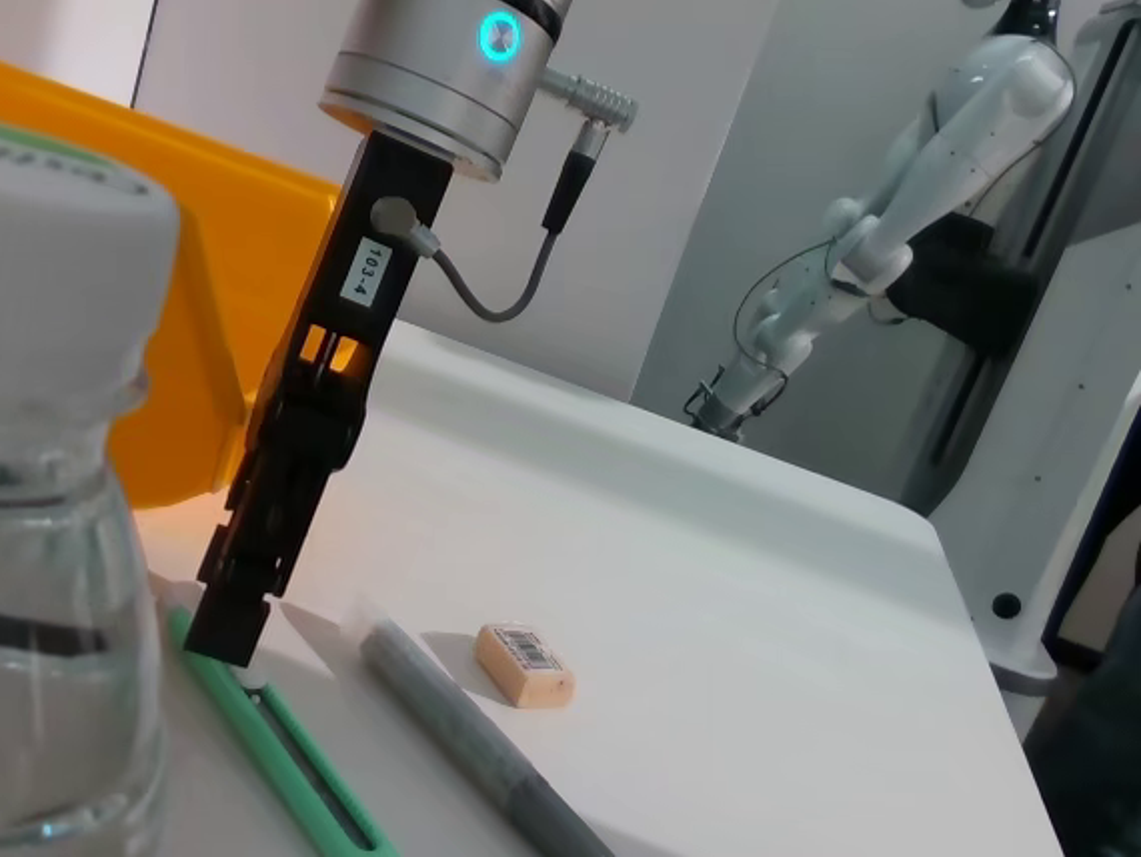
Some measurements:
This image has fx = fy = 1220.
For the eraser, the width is 2.2 cm.
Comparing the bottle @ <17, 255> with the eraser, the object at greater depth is the eraser.
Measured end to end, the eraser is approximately 3.5 cm.
